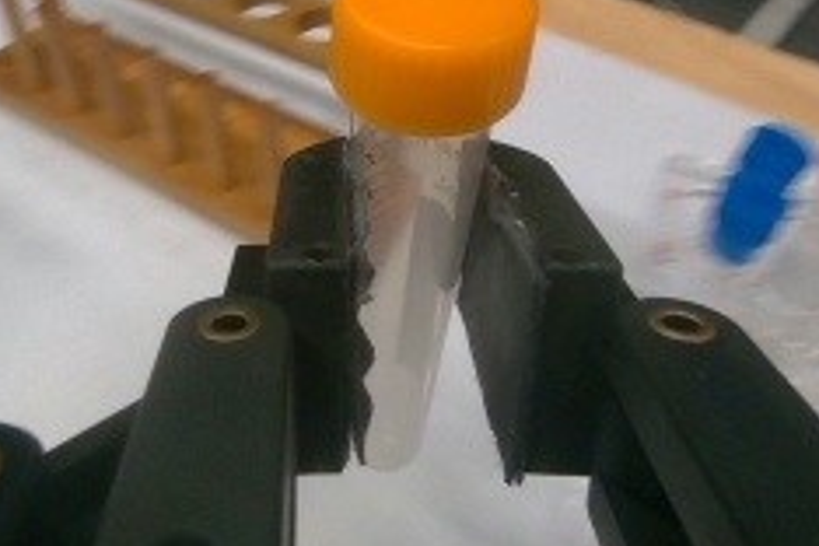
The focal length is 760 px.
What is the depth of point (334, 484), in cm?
24.8
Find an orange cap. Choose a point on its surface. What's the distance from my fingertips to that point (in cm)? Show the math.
Where the fingertips would meet: pixel (394, 225), depth ≈ 11.2 cm
Orange cap: pixel (432, 40), depth ≈ 6.0 cm
Forward = object depth - fingertip depth = 6.0 - 11.2 = -5.2 cm
Right of the fingertips ≈ -0.1 cm
Down from the fingertips ≈ -1.8 cm
Distance = sqrt(forward^2 + right^2 + down^2) = sqrt((-5.2)^2 + (-0.1)^2 + (-1.8)^2) = 5.5 cm
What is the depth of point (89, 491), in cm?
6.6
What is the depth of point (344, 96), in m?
0.068
